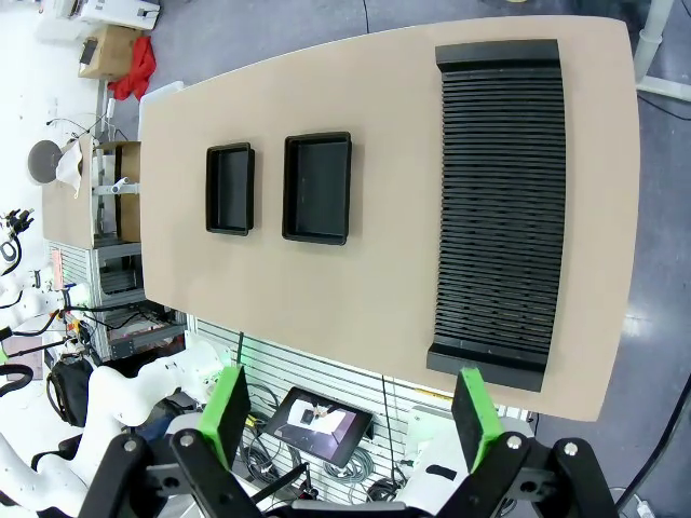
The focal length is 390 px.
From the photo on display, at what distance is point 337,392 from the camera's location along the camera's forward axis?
0.910 m

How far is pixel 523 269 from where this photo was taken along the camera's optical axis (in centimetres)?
49.8

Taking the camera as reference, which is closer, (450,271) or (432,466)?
(450,271)

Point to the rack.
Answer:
(500, 205)

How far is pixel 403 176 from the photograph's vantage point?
59.8 centimetres

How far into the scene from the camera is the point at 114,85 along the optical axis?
9.072 ft

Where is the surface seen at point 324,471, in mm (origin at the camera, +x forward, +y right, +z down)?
(972, -61, 560)

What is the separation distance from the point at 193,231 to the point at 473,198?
679 mm

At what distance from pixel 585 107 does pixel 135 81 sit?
10.335ft

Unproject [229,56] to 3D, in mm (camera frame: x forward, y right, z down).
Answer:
(1940, -677, -1230)

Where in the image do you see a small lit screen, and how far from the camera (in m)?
(316, 423), 0.873 m

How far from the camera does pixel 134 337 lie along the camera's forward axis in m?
2.039

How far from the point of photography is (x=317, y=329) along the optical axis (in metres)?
0.737

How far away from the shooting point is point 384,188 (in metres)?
0.619

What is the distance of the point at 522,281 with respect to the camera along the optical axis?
502 mm

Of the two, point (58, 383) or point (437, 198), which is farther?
point (58, 383)

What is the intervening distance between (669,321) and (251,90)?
150.8 cm

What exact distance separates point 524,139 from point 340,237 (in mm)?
335

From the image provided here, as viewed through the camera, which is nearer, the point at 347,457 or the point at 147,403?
the point at 347,457
